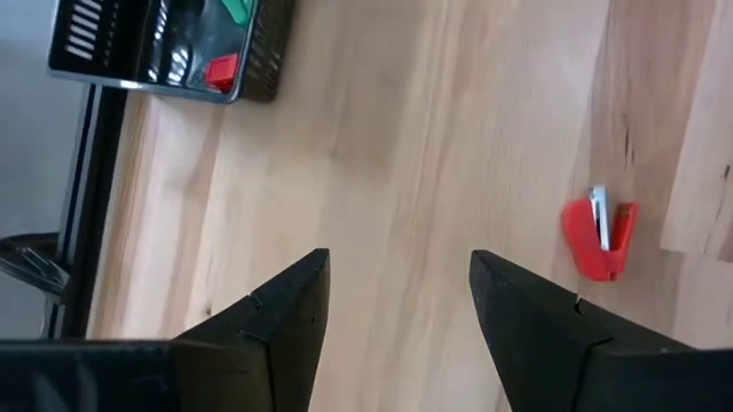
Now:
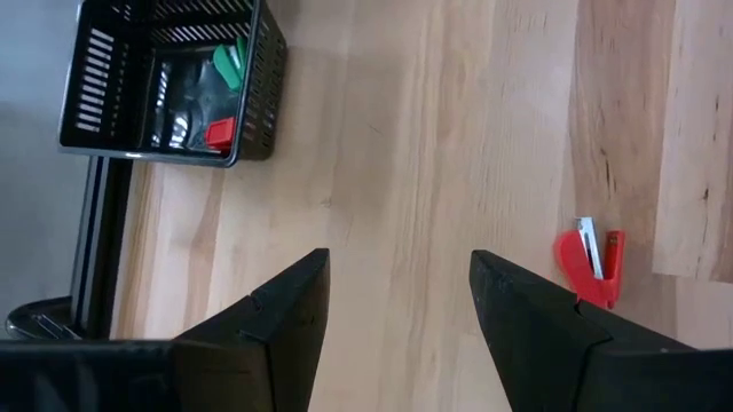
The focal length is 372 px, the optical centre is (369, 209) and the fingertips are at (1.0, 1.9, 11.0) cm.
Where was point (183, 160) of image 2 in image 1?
[182, 93]
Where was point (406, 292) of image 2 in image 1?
[405, 249]
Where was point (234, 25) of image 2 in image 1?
out of view
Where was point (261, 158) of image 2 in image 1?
[264, 100]
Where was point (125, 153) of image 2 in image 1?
[119, 82]
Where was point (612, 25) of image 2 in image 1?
out of view
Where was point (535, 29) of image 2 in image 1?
out of view
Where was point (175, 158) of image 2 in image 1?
[174, 90]
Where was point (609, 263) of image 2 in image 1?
[618, 234]
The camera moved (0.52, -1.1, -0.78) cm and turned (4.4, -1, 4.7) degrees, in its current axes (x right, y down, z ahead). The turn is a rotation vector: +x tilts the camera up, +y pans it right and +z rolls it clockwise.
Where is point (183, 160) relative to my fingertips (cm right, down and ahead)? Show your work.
Same point in image 1: (182, 93)
Lens distortion: small
Corrected for the turn = (182, 93) rotated by (-4.4, 1, -4.7) degrees = (186, 139)
Disparity in y = 139 - 160 = -21 px
Pixels from centre = 139 - 209 = -70 px
Depth = (focal length · move down - pixels from centre · move ahead) / disparity = (372 · (-1.1) - (-70) · (-0.78)) / (-21) = (-409.2 - 54.6) / (-21) = -463.8 / (-21) = 22.1 cm
Right of the camera = (x - centre x) · depth / focal length = (183 - 369) · 22.1 / 372 = -11.1 cm
Down from the camera = (y - centre y) · depth / focal length = (160 - 209) · 22.1 / 372 = -2.9 cm
Offset = (right, down, depth) - fingertips = (-11.1, -2.9, 22.1) - (1.0, 1.9, 11.0) = (-12.1, -4.8, 11.1) cm
Is that point where the fingertips would close? no
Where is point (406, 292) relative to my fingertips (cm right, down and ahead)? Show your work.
Same point in image 1: (405, 249)
Lens distortion: small
Corrected for the turn = (405, 249) rotated by (-4.4, 1, -4.7) degrees = (416, 275)
Disparity in y = 275 - 292 = -17 px
Pixels from centre = 275 - 209 = 66 px
Depth = (focal length · move down - pixels from centre · move ahead) / disparity = (372 · (-1.1) - 66 · (-0.78)) / (-17) = (-409.2 - (-51.48)) / (-17) = -357.72 / (-17) = 21.0 cm
Right of the camera = (x - centre x) · depth / focal length = (406 - 369) · 21.0 / 372 = 2.1 cm
Down from the camera = (y - centre y) · depth / focal length = (292 - 209) · 21.0 / 372 = 4.7 cm
Offset = (right, down, depth) - fingertips = (2.1, 4.7, 21.0) - (1.0, 1.9, 11.0) = (1.1, 2.8, 10.0) cm
Is that point where the fingertips would close? no
